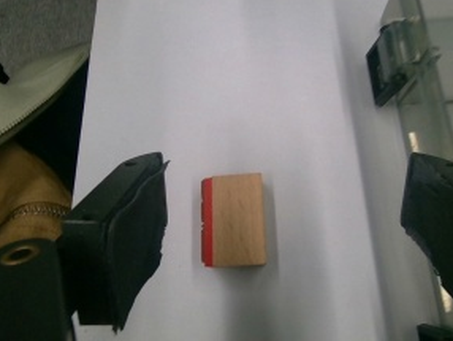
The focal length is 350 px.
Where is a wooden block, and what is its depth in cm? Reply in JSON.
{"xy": [235, 233], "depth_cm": 13.1}
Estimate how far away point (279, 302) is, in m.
0.14
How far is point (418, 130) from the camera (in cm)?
13.6
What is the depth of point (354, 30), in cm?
17.5
